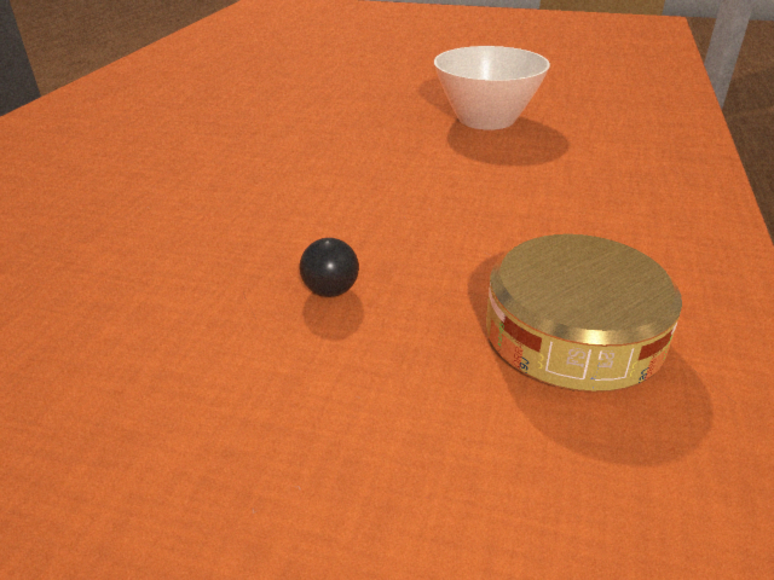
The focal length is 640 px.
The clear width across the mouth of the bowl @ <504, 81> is 9cm.
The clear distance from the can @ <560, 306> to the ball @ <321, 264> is 7cm.
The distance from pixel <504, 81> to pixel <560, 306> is 26cm.
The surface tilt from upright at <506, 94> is 23 degrees.
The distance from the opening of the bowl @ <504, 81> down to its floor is 5cm.
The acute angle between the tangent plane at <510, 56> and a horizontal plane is 71 degrees.
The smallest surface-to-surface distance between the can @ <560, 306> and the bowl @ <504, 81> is 20cm.
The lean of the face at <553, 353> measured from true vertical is 0 degrees.
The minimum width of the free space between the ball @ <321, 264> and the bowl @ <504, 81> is 21cm.
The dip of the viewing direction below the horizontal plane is 36 degrees.
